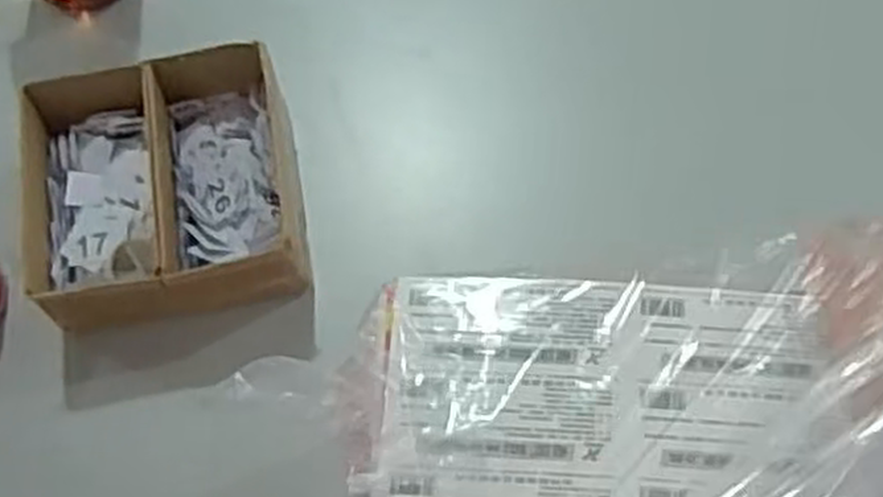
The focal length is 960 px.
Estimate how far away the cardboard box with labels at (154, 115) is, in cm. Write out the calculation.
Endpoints: (21, 217), (299, 170)
True size ≈ 20.3 cm
Size in the image = √((299 - 21)² + (217 - 170)²) = 282 px
Distance = focal length · true size / size in the image = 960 · 20.3 / 282 = 69.1 cm
